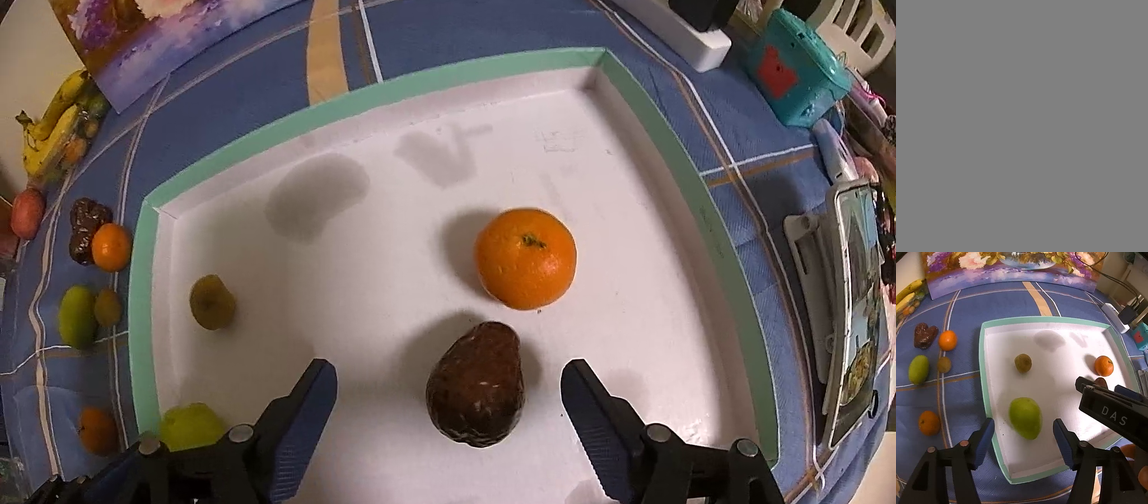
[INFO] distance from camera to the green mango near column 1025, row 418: 12.1 cm.
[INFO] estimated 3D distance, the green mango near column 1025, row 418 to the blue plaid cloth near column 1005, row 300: 24.9 cm.
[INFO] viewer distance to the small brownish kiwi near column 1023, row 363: 15.8 cm.
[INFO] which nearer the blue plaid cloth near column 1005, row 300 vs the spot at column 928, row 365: The spot at column 928, row 365.
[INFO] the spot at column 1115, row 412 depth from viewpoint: 6.4 cm.
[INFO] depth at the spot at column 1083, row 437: 15.0 cm.
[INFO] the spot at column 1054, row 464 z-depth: 13.0 cm.
